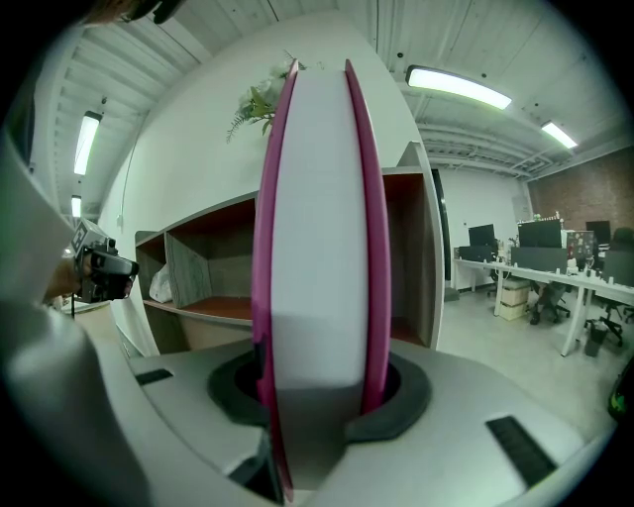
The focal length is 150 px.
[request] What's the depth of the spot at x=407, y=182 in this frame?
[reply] 195 mm
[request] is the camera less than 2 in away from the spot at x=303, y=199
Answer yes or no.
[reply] no
